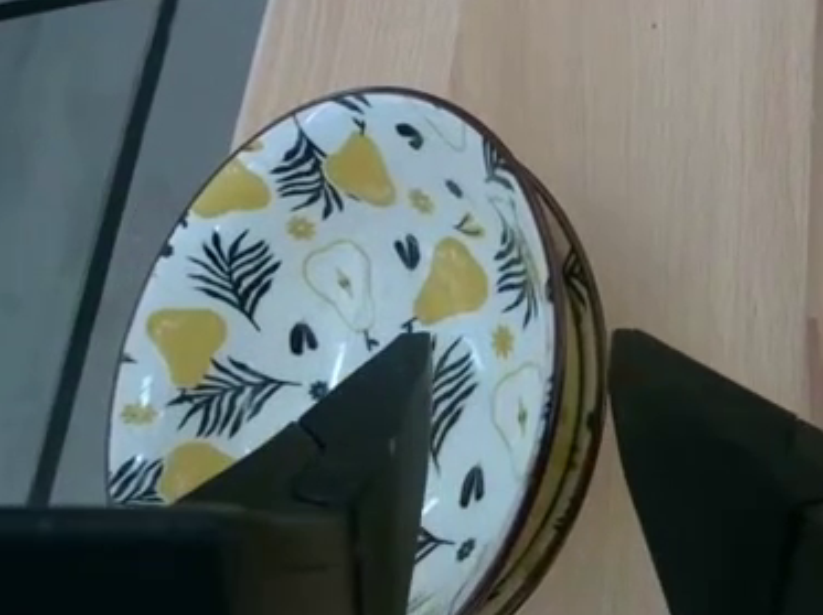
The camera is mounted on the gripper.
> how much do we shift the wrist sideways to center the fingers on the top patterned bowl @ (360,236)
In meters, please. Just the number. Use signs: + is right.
-0.036
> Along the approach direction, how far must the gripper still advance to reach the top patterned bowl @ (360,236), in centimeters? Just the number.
7.5
